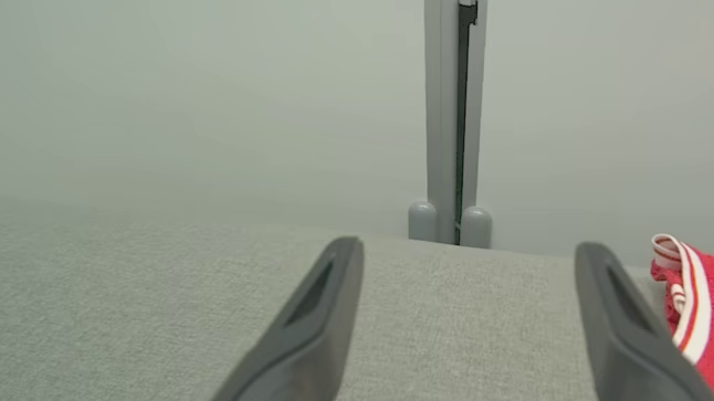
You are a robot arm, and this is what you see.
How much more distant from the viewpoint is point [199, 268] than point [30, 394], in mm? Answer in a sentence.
Along the viewing axis, point [199, 268] lies beyond point [30, 394] by 95 millimeters.
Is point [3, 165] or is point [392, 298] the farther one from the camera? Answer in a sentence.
Checking point [3, 165] against point [392, 298], the farther from the camera turns out to be point [3, 165].
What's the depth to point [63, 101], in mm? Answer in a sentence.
Point [63, 101] is at a depth of 830 millimeters.
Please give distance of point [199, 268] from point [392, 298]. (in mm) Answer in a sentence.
The distance separating point [199, 268] and point [392, 298] is roughly 136 millimeters.
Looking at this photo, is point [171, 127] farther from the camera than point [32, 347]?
yes
